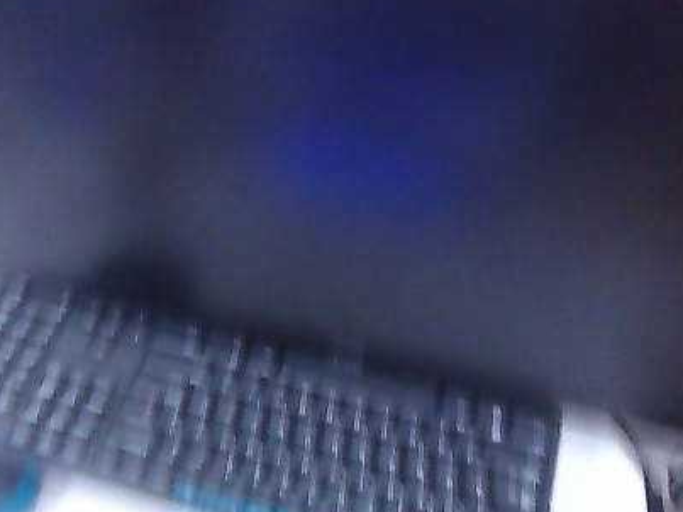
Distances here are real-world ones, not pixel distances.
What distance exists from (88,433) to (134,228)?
0.14m

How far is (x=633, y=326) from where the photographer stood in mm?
438

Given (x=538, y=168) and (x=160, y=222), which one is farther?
(x=160, y=222)

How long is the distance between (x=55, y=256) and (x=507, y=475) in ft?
1.11

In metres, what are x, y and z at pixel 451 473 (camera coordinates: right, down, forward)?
(0.071, 0.141, 0.495)

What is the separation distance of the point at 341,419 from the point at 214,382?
92 mm

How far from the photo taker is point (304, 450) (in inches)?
19.74

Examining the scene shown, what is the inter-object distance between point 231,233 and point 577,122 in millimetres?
211

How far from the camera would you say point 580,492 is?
530 millimetres

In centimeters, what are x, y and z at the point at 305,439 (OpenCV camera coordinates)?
(-2.4, 12.2, 50.5)

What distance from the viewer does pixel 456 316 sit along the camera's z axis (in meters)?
0.47

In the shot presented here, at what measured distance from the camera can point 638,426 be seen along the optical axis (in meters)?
0.49

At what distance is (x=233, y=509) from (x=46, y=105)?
0.27 metres

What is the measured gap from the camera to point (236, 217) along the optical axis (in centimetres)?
45.8

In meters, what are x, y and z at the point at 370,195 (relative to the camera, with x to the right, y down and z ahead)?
(0.016, -0.033, 0.421)

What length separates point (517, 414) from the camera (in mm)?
522

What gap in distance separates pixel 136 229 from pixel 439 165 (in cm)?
20.6

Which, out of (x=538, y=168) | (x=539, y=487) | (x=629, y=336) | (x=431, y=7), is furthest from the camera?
(x=539, y=487)

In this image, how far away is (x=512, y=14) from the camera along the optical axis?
33.6cm

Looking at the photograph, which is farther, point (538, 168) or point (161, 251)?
point (161, 251)

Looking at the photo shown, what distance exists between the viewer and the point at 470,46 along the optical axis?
350 millimetres

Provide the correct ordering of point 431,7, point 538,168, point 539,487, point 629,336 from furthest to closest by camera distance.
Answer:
point 539,487 > point 629,336 > point 538,168 > point 431,7
